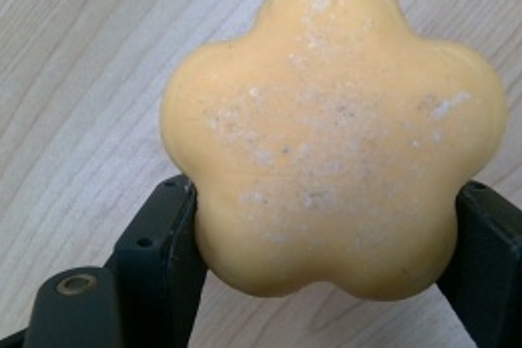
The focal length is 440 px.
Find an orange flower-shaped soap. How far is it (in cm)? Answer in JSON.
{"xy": [336, 113], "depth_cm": 6.5}
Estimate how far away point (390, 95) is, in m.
0.07
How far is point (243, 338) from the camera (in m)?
0.15
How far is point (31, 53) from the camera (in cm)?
14.3
